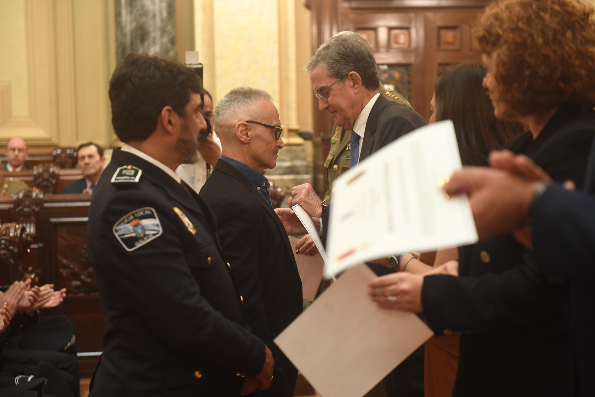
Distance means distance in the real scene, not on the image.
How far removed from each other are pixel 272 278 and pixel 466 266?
33.0 inches

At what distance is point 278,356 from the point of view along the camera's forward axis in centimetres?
194

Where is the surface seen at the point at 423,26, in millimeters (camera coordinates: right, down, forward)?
(1561, -2132, 7207)

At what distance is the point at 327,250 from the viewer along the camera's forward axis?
0.92m

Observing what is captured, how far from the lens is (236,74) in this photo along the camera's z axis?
666 centimetres

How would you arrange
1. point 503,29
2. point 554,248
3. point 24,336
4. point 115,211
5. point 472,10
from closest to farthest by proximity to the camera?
point 554,248 < point 503,29 < point 115,211 < point 24,336 < point 472,10

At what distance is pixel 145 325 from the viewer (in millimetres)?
1512

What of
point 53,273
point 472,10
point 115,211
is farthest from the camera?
point 472,10

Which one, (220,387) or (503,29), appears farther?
(220,387)

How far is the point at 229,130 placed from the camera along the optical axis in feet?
7.20

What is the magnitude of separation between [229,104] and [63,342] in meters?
1.72

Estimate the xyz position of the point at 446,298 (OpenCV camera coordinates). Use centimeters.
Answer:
(29, 20, 114)

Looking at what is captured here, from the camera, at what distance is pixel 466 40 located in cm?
725

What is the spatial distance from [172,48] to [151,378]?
6050 millimetres

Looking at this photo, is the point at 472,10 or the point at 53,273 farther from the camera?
the point at 472,10

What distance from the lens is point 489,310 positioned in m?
1.10

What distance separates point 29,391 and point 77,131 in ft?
20.3

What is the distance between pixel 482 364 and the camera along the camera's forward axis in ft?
3.99

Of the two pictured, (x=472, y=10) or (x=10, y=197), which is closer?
(x=10, y=197)

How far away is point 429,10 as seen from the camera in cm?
722

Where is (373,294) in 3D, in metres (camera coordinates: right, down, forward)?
(0.16, 0.20, 1.23)

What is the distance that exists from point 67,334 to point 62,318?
0.15m

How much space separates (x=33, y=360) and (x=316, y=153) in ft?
14.8
